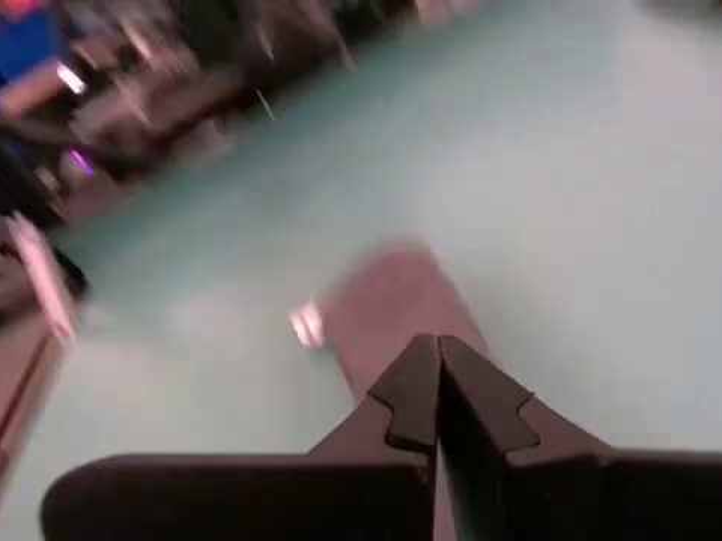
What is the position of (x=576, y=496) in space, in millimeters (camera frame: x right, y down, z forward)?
(20, 21, 43)

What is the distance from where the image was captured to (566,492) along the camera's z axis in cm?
4.6

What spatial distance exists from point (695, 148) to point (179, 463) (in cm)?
44.5

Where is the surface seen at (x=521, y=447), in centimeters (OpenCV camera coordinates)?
(2.0, 2.2, 6.0)

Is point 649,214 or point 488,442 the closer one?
point 488,442

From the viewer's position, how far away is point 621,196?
14.61 inches

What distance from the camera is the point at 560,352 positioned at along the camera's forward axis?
0.302 m

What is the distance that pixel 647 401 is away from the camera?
255 millimetres

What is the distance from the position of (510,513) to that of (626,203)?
0.364m

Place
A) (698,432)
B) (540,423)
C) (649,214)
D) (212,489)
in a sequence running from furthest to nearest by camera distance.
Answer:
1. (649,214)
2. (698,432)
3. (540,423)
4. (212,489)

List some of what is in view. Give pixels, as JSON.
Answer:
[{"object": "towel", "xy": [390, 307]}]

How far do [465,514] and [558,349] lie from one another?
250 mm

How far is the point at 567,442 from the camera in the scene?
0.198ft

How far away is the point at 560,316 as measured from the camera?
0.322m

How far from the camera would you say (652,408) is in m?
0.252

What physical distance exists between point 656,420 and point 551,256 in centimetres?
14.8

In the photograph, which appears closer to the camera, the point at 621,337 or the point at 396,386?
the point at 396,386

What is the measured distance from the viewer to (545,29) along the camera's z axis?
2.053 feet
